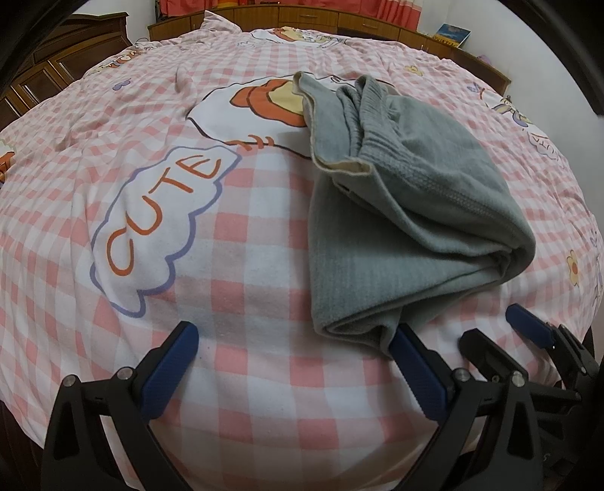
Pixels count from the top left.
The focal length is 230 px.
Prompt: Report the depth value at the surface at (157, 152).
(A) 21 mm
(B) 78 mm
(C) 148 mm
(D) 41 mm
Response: C

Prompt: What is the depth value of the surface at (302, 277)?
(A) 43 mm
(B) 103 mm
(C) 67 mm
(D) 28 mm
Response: B

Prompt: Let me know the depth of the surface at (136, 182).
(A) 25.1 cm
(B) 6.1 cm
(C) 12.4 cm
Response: C

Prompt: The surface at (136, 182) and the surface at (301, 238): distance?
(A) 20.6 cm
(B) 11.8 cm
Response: B

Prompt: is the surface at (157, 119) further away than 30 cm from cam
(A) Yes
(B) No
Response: B

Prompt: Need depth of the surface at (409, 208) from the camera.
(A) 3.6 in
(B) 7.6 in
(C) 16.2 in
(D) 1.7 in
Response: A

